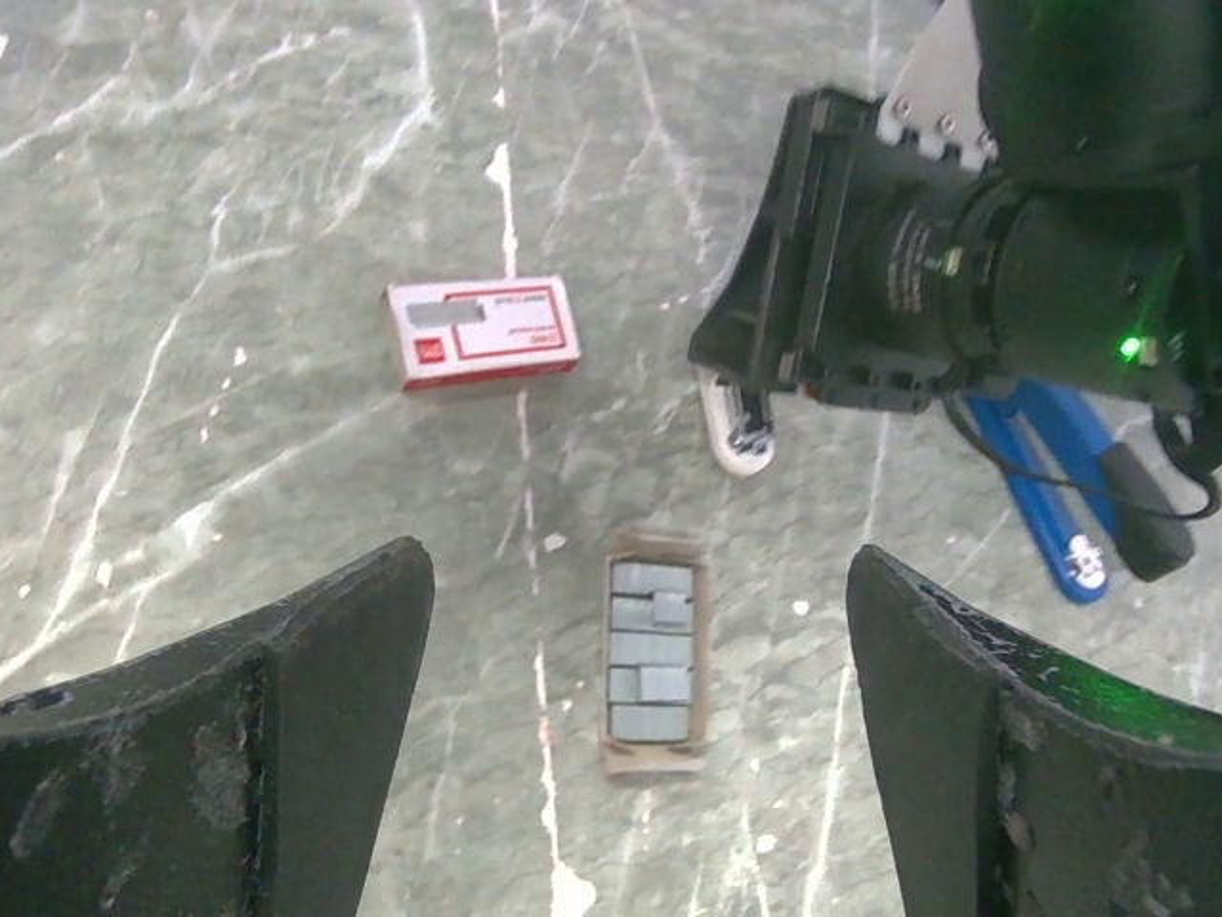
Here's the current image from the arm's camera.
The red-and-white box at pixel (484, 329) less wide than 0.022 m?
Nope.
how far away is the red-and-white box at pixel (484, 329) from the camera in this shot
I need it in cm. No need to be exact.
31 cm.
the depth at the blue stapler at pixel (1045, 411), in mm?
407 mm.
